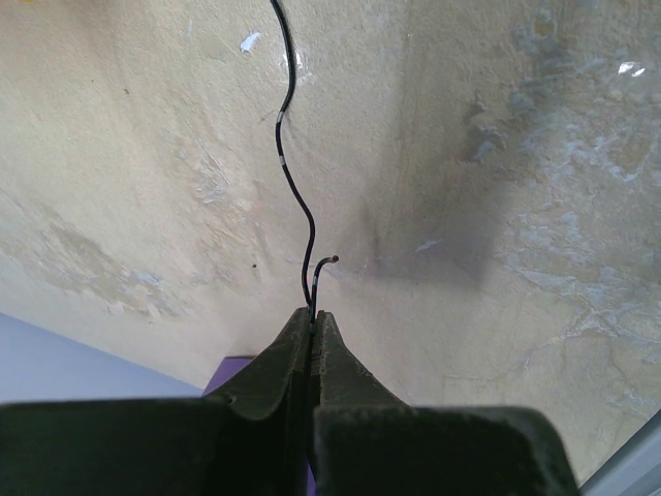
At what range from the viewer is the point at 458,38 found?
9.0 cm

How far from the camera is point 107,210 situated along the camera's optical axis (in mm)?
201

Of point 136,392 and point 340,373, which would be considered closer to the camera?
point 340,373

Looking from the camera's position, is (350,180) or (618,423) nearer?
(350,180)

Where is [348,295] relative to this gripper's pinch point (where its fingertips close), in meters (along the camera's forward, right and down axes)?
(0.025, 0.013, -0.006)

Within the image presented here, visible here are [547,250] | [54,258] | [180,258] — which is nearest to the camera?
[547,250]

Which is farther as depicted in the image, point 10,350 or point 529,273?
point 10,350

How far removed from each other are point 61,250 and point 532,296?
0.902 feet

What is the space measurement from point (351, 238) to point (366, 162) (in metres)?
0.03

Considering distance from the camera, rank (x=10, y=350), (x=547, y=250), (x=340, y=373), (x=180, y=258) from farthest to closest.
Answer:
1. (x=10, y=350)
2. (x=180, y=258)
3. (x=547, y=250)
4. (x=340, y=373)

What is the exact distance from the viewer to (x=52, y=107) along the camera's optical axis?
161mm

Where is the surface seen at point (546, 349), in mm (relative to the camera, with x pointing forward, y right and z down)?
(151, 79, 37)

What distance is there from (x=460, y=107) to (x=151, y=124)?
110 mm

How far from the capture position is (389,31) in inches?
3.71

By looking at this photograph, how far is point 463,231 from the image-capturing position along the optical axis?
0.418 feet

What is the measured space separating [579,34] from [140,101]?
0.13m

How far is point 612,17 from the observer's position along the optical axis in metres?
0.08

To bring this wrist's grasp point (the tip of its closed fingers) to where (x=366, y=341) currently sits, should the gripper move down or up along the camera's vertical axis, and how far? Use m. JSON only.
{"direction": "down", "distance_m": 0.019}

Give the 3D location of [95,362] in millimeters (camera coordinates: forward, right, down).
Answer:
(462, -280, 129)

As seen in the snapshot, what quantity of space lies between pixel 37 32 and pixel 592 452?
0.931ft

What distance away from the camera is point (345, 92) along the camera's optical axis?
0.11 meters

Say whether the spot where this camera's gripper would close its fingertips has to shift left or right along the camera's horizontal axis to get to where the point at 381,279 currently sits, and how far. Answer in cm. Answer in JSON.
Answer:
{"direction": "right", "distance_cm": 2.6}

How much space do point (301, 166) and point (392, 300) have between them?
6.7cm

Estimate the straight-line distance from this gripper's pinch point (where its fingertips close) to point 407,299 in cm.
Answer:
3.9

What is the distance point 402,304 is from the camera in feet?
0.54

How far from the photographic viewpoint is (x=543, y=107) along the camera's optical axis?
93 mm

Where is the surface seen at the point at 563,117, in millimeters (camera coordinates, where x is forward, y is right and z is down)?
(93, 53, -31)
